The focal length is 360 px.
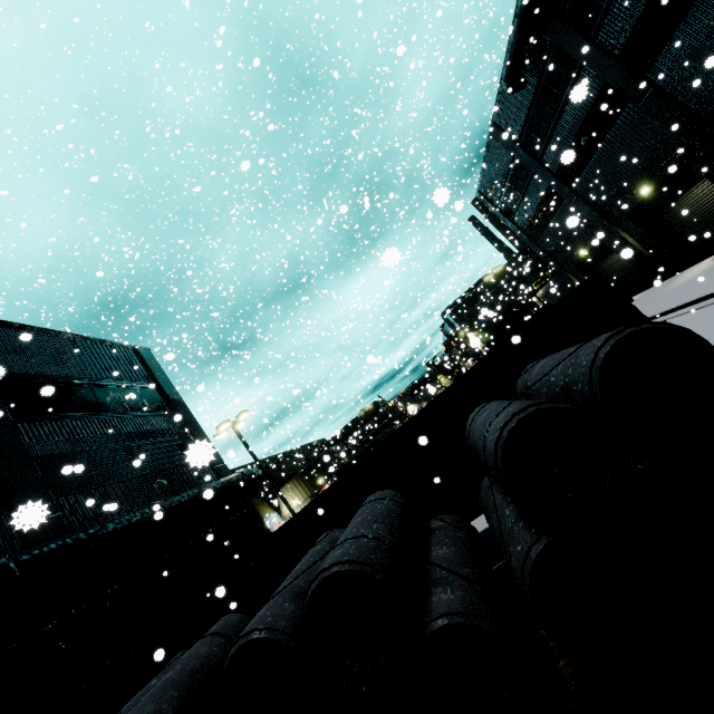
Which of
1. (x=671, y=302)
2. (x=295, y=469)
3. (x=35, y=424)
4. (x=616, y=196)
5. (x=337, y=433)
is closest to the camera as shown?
(x=337, y=433)

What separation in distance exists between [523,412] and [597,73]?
21231 mm

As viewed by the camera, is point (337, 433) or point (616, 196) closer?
point (337, 433)

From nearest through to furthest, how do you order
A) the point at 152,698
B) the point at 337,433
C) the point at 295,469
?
1. the point at 152,698
2. the point at 337,433
3. the point at 295,469

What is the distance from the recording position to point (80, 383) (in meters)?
13.9

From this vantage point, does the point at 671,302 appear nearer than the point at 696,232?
Yes

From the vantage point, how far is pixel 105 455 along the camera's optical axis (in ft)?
40.8

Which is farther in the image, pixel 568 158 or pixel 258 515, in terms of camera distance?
pixel 258 515

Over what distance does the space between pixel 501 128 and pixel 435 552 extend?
1110 inches

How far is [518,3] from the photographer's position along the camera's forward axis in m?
15.7

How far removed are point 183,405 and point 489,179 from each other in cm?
2852

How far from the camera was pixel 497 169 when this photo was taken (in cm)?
2767

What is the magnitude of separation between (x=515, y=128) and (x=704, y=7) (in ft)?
37.8

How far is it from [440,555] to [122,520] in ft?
31.4

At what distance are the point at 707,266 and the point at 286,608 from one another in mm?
22788

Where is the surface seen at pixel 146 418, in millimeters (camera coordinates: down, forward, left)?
(2683, 15469, 9112)

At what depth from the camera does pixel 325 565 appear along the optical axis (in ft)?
9.52

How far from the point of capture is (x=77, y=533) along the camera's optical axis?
854 centimetres

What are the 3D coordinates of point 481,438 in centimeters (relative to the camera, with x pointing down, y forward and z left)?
(78, 338, -118)

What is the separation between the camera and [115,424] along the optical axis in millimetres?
13805

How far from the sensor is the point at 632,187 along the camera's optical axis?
62.8 feet

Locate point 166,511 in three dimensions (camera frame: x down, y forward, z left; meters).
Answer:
(4.70, 10.85, 5.78)

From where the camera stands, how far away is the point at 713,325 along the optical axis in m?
10.8
